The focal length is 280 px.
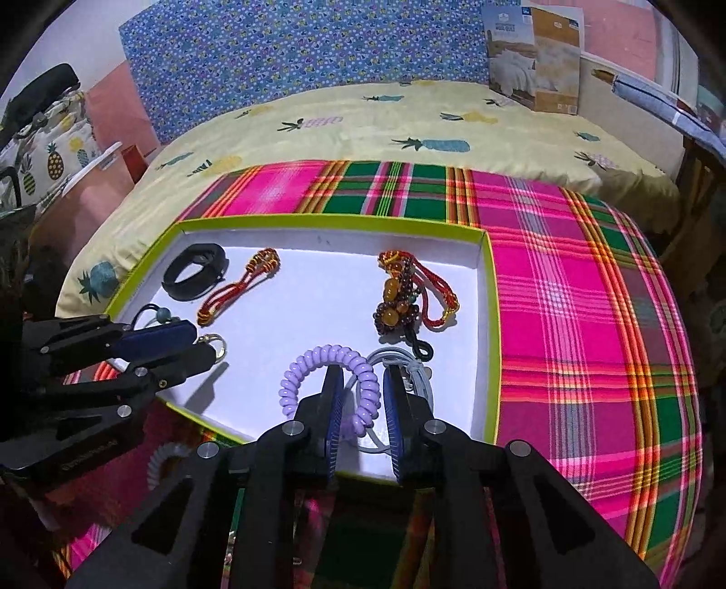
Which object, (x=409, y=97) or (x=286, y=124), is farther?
(x=409, y=97)

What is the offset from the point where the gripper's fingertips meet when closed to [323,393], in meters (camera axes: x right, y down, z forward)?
(-0.015, -0.003, -0.028)

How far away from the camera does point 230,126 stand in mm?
850

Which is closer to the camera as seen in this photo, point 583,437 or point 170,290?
point 583,437

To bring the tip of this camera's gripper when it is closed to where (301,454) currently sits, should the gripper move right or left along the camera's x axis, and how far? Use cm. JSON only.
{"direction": "left", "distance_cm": 1.9}

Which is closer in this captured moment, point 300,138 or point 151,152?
point 300,138

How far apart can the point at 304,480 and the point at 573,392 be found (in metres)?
0.15

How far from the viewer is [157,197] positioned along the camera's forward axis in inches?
21.07

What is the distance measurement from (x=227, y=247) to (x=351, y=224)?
124 millimetres

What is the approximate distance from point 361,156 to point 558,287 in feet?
1.45

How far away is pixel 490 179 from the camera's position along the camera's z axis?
0.26 meters

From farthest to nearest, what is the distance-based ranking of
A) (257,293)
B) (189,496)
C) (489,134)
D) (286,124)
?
(286,124), (489,134), (257,293), (189,496)

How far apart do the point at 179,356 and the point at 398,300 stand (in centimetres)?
12.4

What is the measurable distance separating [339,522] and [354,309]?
12.6 cm

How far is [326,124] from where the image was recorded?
68.4 centimetres

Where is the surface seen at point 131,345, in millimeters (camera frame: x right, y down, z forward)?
(-135, 24, 122)

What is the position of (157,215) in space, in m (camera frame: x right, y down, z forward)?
(-0.439, -0.191, 0.462)

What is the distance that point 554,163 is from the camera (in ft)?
1.49

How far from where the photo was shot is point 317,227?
0.20 m

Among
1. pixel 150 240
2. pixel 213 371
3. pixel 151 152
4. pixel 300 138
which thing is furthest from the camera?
pixel 151 152

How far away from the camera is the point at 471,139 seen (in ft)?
1.75

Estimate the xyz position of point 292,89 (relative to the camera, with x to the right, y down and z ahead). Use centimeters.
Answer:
(-31.9, -99.2, 98.3)

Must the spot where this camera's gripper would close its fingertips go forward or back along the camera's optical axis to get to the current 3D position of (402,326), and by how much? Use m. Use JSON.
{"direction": "forward", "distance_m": 0.033}

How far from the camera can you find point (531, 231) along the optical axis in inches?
8.26

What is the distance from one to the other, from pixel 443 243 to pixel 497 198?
11.9 centimetres

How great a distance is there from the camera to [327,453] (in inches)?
2.87

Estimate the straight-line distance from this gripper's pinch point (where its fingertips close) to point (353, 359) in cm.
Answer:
1.9
